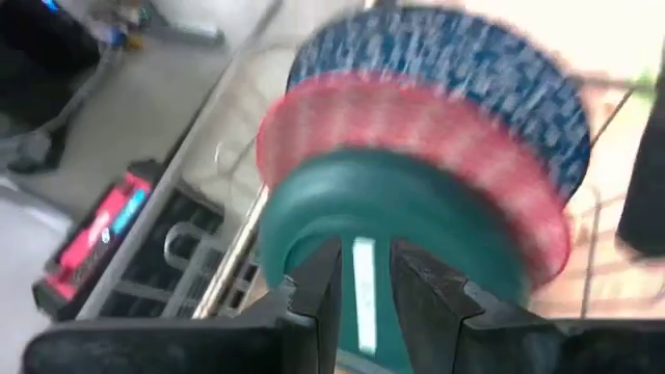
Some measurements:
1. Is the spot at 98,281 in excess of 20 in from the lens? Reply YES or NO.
YES
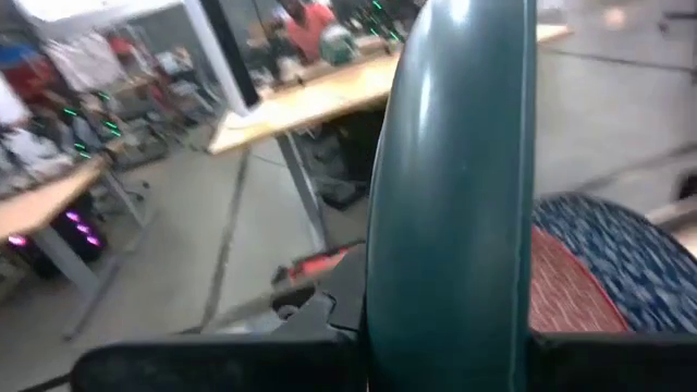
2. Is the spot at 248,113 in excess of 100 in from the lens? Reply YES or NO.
NO
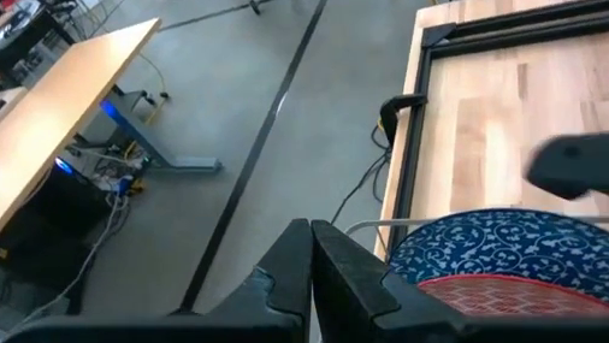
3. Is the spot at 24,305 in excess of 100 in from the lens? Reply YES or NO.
NO
